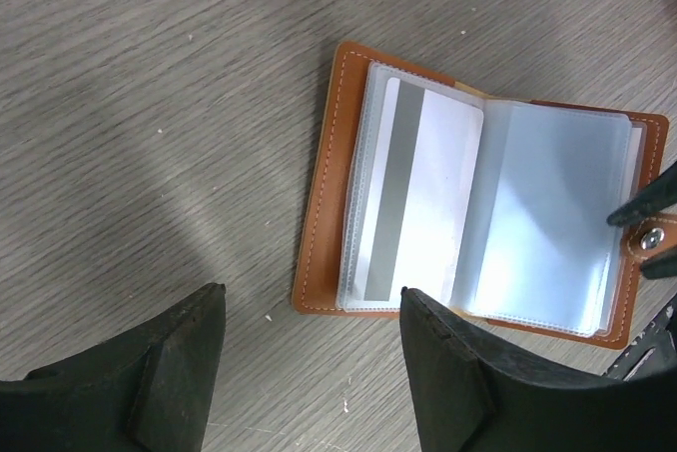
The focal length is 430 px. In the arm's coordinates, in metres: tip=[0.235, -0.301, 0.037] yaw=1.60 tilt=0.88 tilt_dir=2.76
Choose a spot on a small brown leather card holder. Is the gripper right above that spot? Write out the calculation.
Small brown leather card holder: at (320, 257)
Going straight down, the gripper lands at: (289, 284)
Offset right in the image ≈ 0.011 m
Offset up in the image ≈ 0.011 m
Image right, in the arm's axes = (cos(yaw), sin(yaw)) = (cos(1.60), sin(1.60)) = (-0.029, 1.000)
Image up, in the arm's axes = (-sin(yaw), cos(yaw)) = (-1.000, -0.029)
Move = offset right × image right + offset up × image up = 0.011 × (-0.029, 1.000) + 0.011 × (-1.000, -0.029) = (-0.011, 0.011) m
Target = tip + move = (0.235, -0.301) + (-0.011, 0.011) = (0.224, -0.290) m
Length of the move = √((-0.011)² + 0.011²) = 0.016 m
Lined up (within 0.02 m)? 0.016 < 0.02, so yes
